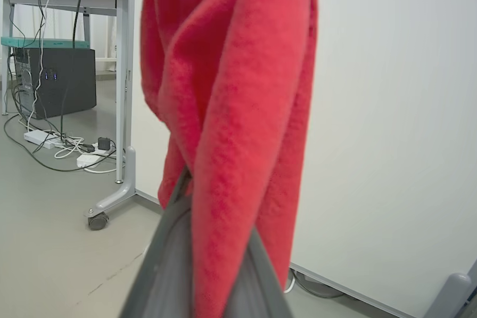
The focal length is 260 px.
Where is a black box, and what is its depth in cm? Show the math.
Position in the image: (67, 62)
Edge pixels: (54, 48), (56, 115)
Span in pixels = √((56 - 54)² + (115 - 48)²) = 67 px
Physical span ≈ 45.4 cm
Depth = focal length · physical span / span in pixels = 260 · 45.4 / 67 = 176.2 cm
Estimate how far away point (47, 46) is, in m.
1.596
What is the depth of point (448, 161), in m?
0.501
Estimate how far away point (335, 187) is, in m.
0.626
